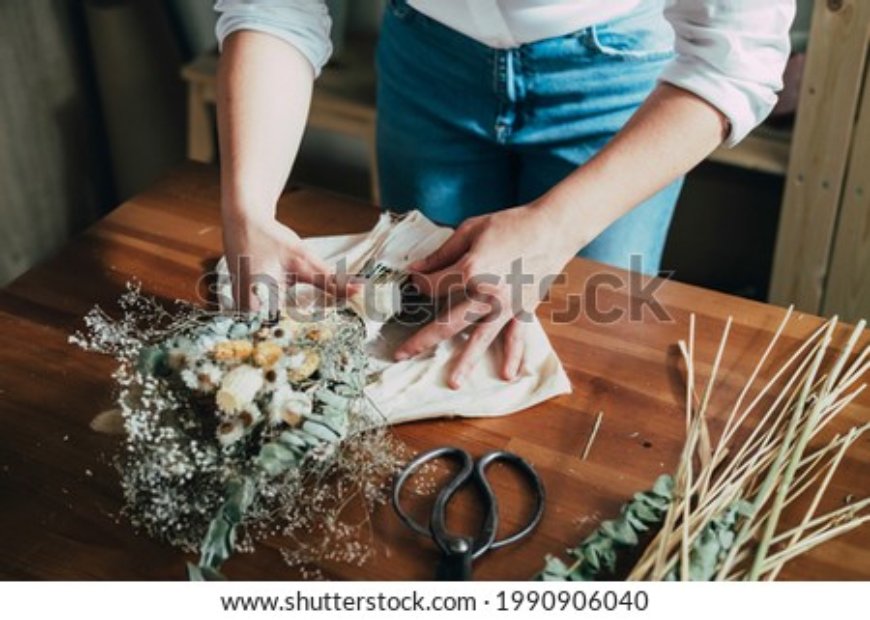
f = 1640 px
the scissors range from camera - 1.26 meters.
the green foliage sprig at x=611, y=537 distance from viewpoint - 1.24 meters.
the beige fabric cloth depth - 1.41 meters.
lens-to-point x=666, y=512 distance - 1.27 meters.
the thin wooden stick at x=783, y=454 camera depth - 1.31 meters.
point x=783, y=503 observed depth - 1.29 meters.
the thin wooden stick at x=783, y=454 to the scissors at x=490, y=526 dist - 0.25 meters.
